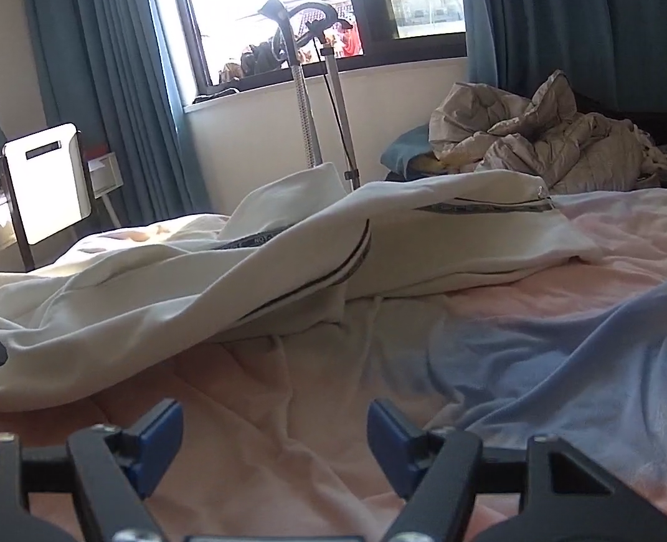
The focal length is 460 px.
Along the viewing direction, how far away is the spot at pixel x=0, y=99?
152 cm
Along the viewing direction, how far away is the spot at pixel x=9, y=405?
30 cm
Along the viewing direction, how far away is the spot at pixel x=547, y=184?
114 cm
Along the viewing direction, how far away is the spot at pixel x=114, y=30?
162 cm
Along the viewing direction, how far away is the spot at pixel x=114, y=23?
161 cm
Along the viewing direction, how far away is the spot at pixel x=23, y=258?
123 cm
